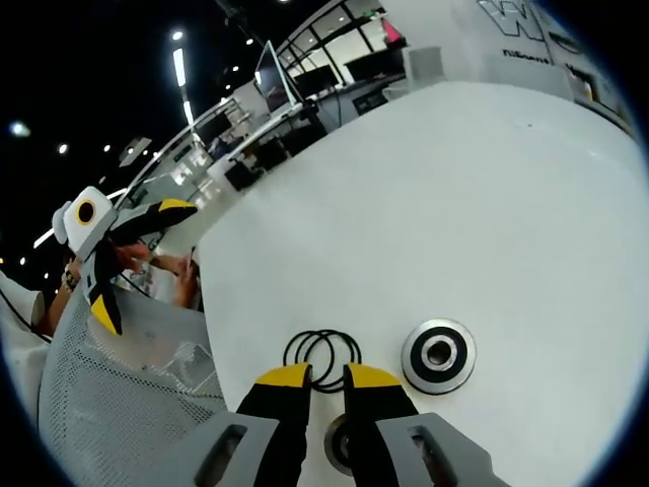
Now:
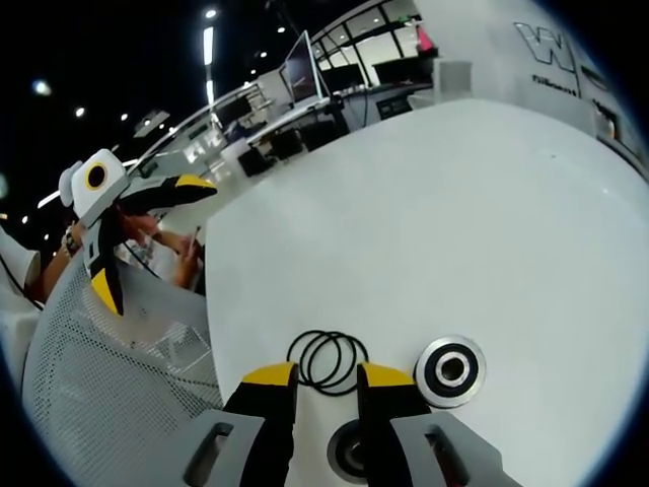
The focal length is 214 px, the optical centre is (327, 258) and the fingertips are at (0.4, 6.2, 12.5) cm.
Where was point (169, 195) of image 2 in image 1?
[155, 220]
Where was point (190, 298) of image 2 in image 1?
[190, 316]
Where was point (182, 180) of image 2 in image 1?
[164, 204]
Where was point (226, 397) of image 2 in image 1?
[234, 404]
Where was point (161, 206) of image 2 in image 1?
[149, 232]
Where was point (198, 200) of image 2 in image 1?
[181, 221]
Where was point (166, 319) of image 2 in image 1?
[173, 340]
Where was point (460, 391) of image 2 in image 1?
[449, 375]
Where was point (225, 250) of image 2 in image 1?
[219, 265]
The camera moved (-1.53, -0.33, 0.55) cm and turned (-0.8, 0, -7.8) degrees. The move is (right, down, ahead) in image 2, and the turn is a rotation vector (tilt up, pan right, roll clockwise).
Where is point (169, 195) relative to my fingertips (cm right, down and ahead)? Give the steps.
Same point in image 1: (155, 220)
Lens distortion: too large to triangulate
Depth ≈ 17.5 cm
Right of the camera ≈ -16.7 cm
Down from the camera ≈ -6.7 cm
Offset = (right, down, depth) - fingertips = (-16.7, -6.7, 17.5) - (0.4, 6.2, 12.5) = (-17.1, -12.9, 5.0) cm
Is that point where the fingertips would close? no
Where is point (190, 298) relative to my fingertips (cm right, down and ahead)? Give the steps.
Same point in image 1: (190, 316)
Lens distortion: too large to triangulate
Depth ≈ 23.8 cm
Right of the camera ≈ -18.2 cm
Down from the camera ≈ 5.4 cm
Offset = (right, down, depth) - fingertips = (-18.2, 5.4, 23.8) - (0.4, 6.2, 12.5) = (-18.6, -0.8, 11.3) cm
Is that point where the fingertips would close? no
